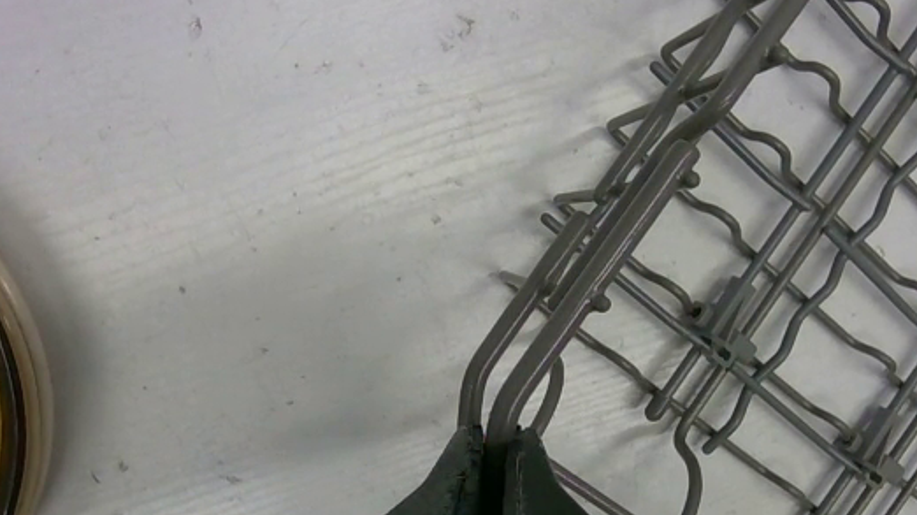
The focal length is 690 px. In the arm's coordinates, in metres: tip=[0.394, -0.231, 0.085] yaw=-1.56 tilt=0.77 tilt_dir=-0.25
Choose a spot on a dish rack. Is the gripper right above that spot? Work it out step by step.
Dish rack: at (891, 250)
Going straight down, the gripper lands at: (446, 411)
Gap right in the picture: about 0.164 m
Gap up in the picture: about 0.055 m
Picture right, in the arm's axes = (cos(yaw), sin(yaw)) = (cos(-1.56), sin(-1.56)) = (0.011, -1.000)
Picture up, in the arm's axes = (-sin(yaw), cos(yaw)) = (1.000, 0.011)
Move = gap right * picture right + gap up * picture up = 0.164 * (0.011, -1.000) + 0.055 * (1.000, 0.011) = (0.057, -0.163) m
New position = tip + move = (0.394, -0.231) + (0.057, -0.163) = (0.451, -0.394) m
Length of the move = sqrt(0.057^2 + (-0.163)^2) = 0.173 m
Lined up (within 0.02 m)? 0.173 >= 0.02, so no
